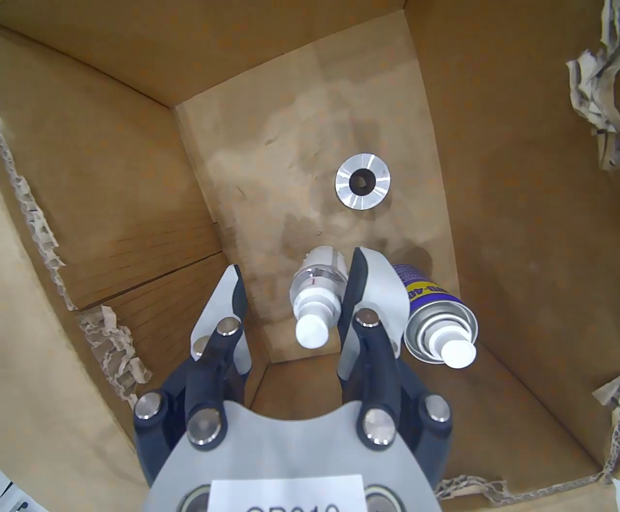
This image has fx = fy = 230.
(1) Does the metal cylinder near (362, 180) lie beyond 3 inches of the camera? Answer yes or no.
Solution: Yes
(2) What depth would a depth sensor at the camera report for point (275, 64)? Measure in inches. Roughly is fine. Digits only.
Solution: 8
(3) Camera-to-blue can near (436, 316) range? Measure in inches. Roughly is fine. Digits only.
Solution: 5
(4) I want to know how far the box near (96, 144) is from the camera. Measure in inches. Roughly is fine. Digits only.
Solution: 5
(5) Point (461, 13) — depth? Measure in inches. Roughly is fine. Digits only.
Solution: 4
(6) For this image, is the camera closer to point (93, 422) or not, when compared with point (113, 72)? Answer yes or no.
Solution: Yes
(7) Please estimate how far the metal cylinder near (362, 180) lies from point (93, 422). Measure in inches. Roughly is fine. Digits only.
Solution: 8
